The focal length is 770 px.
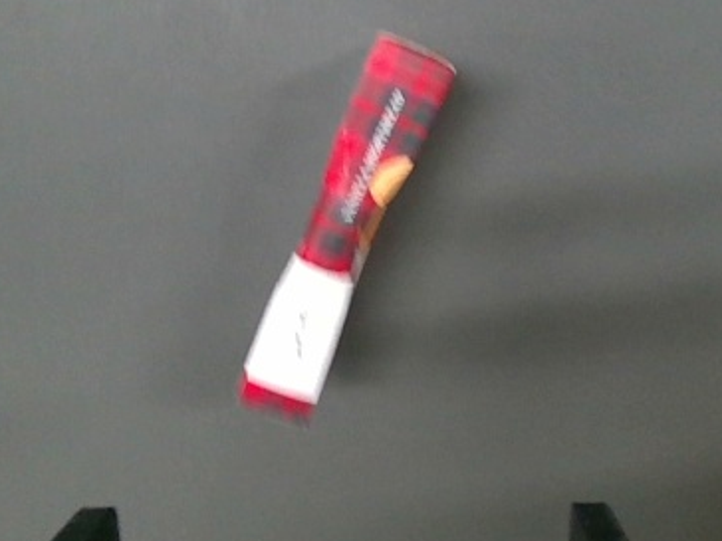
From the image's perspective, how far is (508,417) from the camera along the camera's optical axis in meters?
0.529

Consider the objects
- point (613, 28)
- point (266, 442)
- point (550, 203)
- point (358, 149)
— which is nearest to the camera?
point (358, 149)

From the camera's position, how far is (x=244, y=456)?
1.791 ft

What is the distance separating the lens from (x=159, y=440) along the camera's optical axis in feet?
1.789

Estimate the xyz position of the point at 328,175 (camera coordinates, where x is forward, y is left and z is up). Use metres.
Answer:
(0.393, 0.016, 0.049)

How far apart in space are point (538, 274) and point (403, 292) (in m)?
0.089

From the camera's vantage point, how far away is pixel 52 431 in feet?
1.793

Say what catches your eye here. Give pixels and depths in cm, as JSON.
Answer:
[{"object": "red cookie box", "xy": [352, 250], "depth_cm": 39.6}]

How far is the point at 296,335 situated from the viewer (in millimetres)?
411

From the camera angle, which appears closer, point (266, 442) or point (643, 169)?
point (643, 169)

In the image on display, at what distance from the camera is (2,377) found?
53.7cm

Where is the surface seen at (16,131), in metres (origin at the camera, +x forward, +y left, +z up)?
(0.491, 0.215, 0.087)

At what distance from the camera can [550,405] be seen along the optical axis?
1.724 feet

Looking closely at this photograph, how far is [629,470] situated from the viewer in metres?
0.537

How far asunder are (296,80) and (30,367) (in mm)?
267

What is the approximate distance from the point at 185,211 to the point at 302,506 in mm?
226

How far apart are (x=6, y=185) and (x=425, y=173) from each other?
26.7 centimetres

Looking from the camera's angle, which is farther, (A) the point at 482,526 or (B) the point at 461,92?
(A) the point at 482,526
